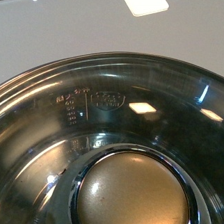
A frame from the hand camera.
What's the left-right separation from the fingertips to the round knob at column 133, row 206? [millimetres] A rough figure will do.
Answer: 7 millimeters right
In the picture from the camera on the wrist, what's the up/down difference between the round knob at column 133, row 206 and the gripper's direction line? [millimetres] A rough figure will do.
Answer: 9 millimeters down
